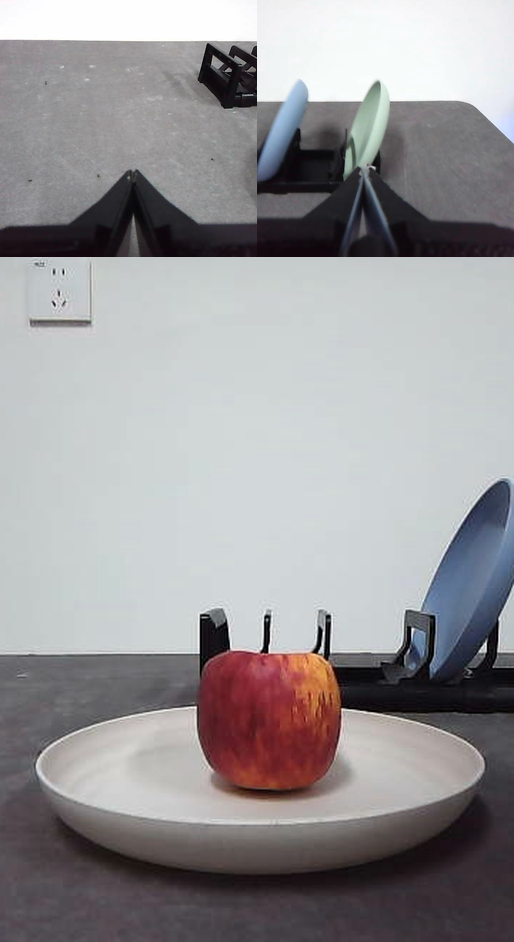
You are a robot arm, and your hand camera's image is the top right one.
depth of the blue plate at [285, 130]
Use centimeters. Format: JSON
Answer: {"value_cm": 37.6}
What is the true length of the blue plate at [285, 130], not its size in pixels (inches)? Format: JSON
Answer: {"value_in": 7.1}
